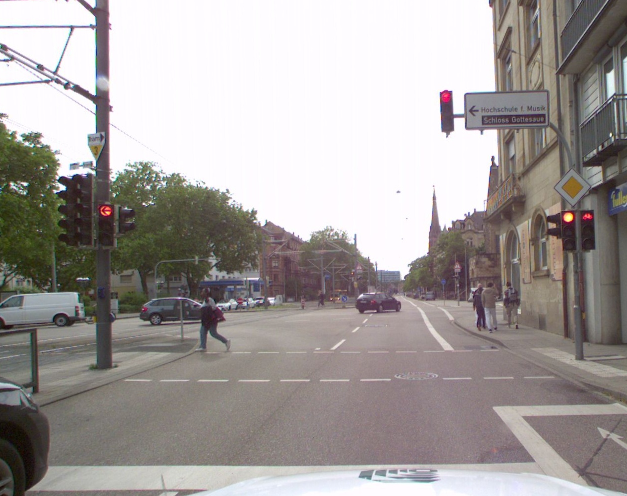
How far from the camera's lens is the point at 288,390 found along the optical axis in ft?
23.8

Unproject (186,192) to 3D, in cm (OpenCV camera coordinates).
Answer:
(-1657, -725, 7003)

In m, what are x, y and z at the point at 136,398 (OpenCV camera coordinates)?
(-2.44, 2.12, 7.18)

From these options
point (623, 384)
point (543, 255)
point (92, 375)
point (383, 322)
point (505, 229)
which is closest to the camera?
point (623, 384)

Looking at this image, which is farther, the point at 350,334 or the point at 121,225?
the point at 350,334

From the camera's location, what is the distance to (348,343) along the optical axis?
14141 millimetres

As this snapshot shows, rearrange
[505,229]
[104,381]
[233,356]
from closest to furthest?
1. [104,381]
2. [233,356]
3. [505,229]

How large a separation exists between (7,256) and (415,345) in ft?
263

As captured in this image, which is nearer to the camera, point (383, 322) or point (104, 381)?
point (104, 381)

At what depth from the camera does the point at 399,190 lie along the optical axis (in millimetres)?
37001

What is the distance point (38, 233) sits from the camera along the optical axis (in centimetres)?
4214

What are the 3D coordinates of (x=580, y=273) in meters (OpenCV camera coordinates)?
(7.01, 0.64, 11.66)

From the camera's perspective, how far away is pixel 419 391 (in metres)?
6.83

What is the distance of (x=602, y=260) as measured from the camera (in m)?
11.1

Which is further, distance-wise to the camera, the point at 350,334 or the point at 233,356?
the point at 350,334

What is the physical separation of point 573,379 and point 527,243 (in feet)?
33.1

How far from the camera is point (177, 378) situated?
28.8 feet

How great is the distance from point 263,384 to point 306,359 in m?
2.98

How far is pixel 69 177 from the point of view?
33.5 feet

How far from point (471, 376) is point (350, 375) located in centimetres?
213

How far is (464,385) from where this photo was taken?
7044 millimetres

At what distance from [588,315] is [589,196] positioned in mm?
3035

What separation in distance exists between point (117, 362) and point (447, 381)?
7396mm
